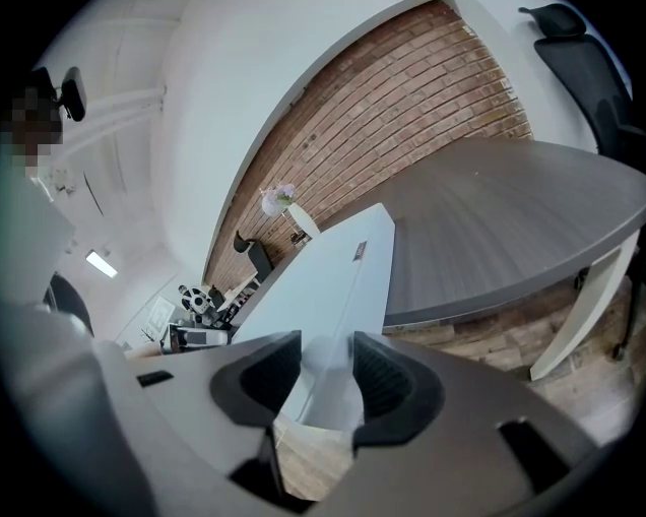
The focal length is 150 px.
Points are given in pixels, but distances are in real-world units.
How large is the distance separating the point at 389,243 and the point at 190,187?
194.1cm

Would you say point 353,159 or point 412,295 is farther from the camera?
point 353,159

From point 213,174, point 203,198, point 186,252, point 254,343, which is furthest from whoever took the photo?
point 186,252

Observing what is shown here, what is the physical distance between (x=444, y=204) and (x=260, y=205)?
1.30 meters

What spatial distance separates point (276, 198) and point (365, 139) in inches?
21.84

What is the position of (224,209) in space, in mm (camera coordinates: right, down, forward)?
(-949, -470, 1302)

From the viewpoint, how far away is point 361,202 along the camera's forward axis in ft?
2.42

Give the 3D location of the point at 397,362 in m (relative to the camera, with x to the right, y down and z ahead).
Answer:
(0.036, 0.050, 0.061)

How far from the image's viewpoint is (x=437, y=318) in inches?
4.92

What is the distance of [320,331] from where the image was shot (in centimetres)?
12.4

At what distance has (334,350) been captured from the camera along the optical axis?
0.352ft

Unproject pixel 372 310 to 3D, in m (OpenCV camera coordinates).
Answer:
(0.048, 0.051, 0.141)

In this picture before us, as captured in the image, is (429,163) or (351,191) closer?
(429,163)

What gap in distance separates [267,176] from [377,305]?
1.19m

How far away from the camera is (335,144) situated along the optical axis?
734mm

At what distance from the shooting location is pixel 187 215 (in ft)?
5.22

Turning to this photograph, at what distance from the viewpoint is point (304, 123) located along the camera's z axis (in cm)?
70.9

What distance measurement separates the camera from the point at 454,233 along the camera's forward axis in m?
0.17

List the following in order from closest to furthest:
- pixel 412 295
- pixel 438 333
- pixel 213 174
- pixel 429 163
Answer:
pixel 412 295
pixel 429 163
pixel 438 333
pixel 213 174

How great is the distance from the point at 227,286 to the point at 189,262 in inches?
42.55

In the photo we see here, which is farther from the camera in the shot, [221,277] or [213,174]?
[221,277]

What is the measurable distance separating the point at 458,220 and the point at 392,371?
0.23 metres

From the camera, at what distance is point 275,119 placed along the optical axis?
68.0cm
